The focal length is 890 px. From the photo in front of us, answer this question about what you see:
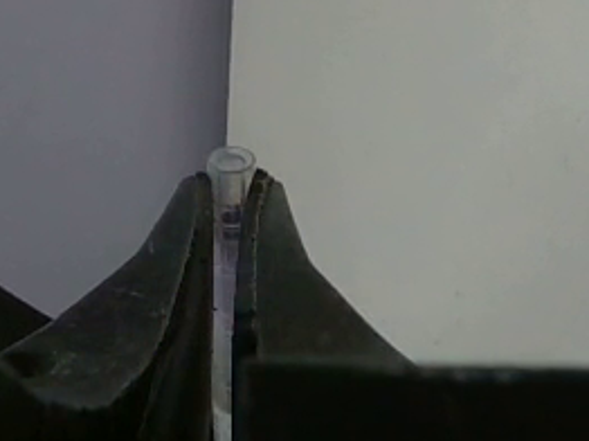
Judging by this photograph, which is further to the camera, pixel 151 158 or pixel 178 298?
pixel 151 158

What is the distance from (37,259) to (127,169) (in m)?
0.101

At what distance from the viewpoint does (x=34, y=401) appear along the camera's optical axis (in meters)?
0.042

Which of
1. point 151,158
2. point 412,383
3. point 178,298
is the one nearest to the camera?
point 412,383

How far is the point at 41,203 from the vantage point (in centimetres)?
69.8

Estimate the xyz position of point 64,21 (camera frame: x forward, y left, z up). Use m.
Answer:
(0.668, 0.179, 0.154)

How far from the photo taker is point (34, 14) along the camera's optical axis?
654 mm

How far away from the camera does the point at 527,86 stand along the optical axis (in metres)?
0.463

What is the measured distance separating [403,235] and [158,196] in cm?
26.6

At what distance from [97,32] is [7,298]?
1.679ft

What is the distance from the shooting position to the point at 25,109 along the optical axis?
2.200ft

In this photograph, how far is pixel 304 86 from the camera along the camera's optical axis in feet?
2.076

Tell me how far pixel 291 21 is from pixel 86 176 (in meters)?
0.212

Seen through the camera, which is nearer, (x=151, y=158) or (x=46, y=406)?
(x=46, y=406)

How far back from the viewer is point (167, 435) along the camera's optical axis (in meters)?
0.064

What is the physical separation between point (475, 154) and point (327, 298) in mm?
419

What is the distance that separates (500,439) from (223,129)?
29.28 inches

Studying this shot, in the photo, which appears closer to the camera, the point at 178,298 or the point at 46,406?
the point at 46,406

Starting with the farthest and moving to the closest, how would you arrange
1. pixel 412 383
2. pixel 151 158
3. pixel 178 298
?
1. pixel 151 158
2. pixel 178 298
3. pixel 412 383

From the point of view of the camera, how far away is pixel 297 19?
24.77 inches

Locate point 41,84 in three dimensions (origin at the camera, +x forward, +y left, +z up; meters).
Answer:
(0.672, 0.196, 0.105)

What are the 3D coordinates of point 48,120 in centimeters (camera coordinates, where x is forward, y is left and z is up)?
(68.2, 19.3, 7.8)

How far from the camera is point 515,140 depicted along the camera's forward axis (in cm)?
47.4
